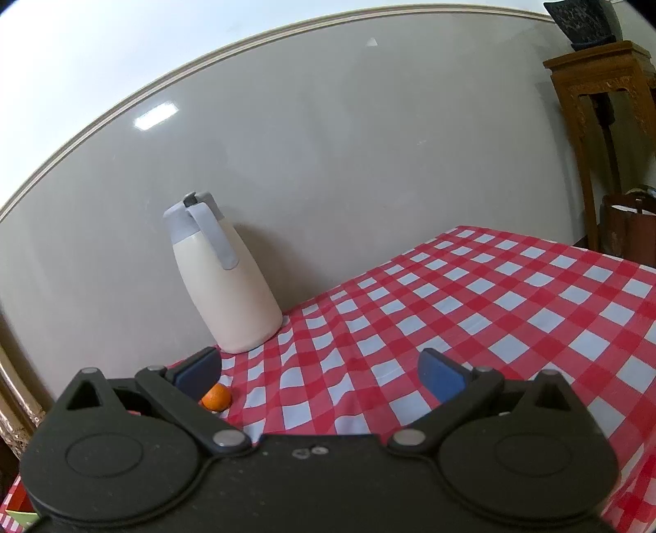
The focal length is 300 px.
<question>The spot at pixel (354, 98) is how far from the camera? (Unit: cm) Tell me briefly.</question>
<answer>Looks like 55.2 cm.</answer>
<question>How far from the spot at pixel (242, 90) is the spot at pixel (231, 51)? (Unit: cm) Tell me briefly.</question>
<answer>About 10.5 cm, straight-line.</answer>
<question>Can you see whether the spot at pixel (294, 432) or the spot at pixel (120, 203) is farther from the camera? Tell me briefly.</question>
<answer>The spot at pixel (120, 203) is the more distant one.</answer>
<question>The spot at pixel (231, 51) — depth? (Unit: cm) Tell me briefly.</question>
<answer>It's roughly 48.6 cm from the lens.</answer>
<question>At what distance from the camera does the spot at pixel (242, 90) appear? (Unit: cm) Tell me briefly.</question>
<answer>Around 51.4 cm.</answer>
